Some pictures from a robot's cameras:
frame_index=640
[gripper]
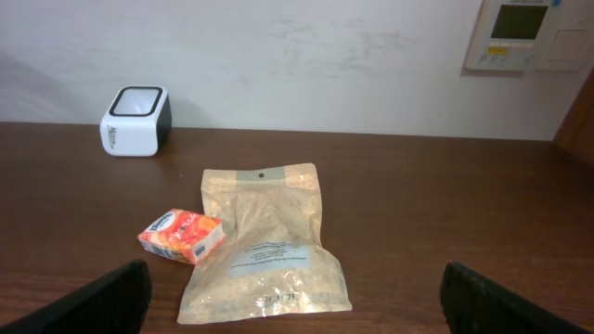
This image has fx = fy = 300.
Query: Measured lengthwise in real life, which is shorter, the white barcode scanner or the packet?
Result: the packet
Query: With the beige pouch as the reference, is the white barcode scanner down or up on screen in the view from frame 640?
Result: up
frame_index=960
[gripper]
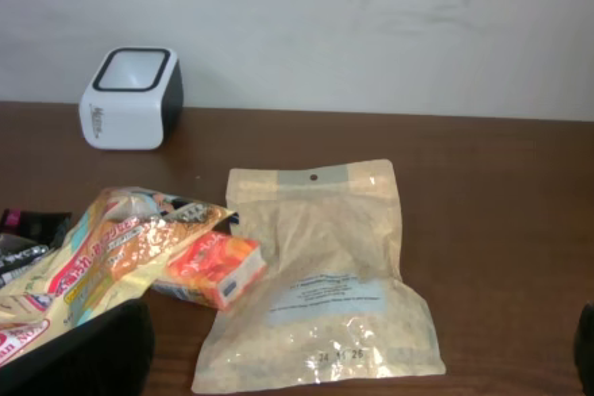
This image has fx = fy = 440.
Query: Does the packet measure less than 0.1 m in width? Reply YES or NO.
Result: YES
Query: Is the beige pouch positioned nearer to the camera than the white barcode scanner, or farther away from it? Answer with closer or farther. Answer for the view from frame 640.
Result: closer
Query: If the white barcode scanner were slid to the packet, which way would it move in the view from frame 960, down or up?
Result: down
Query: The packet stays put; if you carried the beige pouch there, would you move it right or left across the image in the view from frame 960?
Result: left
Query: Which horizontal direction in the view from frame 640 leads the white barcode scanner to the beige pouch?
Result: right
